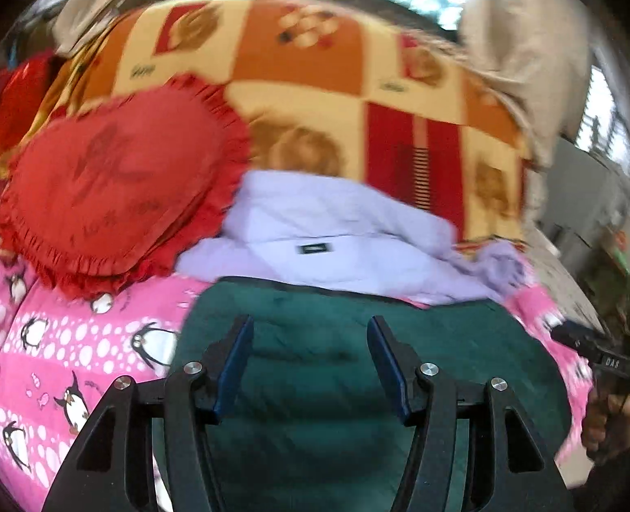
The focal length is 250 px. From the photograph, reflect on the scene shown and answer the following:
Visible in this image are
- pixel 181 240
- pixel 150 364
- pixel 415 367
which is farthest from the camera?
pixel 181 240

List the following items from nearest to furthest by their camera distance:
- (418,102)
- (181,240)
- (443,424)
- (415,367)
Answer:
(443,424) < (415,367) < (181,240) < (418,102)

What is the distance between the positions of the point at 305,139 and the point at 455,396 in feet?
1.428

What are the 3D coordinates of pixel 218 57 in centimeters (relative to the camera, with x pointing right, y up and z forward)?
(-18.0, 38.1, 34.2)

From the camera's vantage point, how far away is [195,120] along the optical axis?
1.062ft

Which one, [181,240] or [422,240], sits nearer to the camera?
[181,240]

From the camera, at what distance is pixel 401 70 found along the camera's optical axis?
1.361 ft

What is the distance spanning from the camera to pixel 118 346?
0.180 metres

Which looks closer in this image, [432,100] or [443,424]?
[443,424]

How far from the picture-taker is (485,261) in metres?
0.499

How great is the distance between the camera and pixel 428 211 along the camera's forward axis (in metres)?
0.485

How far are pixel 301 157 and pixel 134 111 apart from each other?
0.296m

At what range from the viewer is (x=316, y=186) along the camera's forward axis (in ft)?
1.268

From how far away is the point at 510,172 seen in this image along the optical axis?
1.705 feet

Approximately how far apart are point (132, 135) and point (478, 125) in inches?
28.75

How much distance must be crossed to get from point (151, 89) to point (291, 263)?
0.379 metres

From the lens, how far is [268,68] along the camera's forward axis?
369 mm

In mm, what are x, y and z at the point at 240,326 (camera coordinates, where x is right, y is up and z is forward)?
(-33, -31, 104)

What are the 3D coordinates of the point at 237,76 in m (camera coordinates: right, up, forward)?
(-0.141, 0.335, 0.365)

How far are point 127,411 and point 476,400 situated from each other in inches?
4.33

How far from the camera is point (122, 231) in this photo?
0.785 ft

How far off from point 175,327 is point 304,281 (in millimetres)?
167

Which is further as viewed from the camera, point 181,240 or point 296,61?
point 296,61
